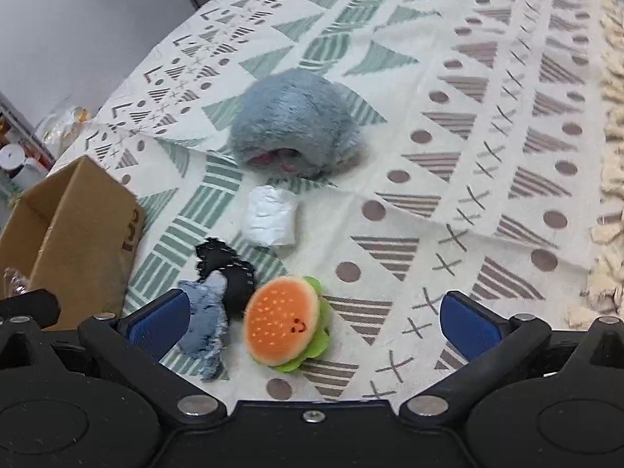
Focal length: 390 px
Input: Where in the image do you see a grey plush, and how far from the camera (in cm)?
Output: (294, 126), 26.5 centimeters
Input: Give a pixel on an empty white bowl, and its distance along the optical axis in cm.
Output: I can't tell, because I don't see any empty white bowl.
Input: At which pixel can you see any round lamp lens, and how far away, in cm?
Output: I can't find the round lamp lens in this picture.
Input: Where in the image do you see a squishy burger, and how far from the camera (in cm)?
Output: (287, 318), 22.5 centimeters
